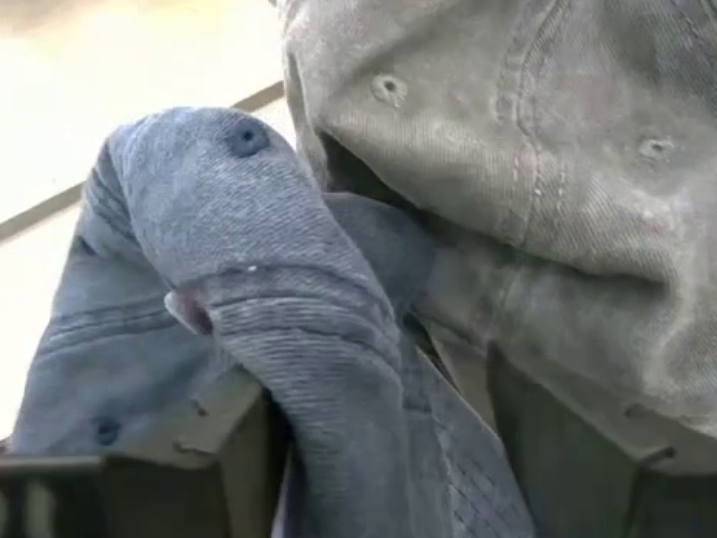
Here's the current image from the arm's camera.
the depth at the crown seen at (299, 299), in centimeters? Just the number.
8.7

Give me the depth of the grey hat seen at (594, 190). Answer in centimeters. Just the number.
11.1

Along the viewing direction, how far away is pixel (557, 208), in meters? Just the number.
0.111

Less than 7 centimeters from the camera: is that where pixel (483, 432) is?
no

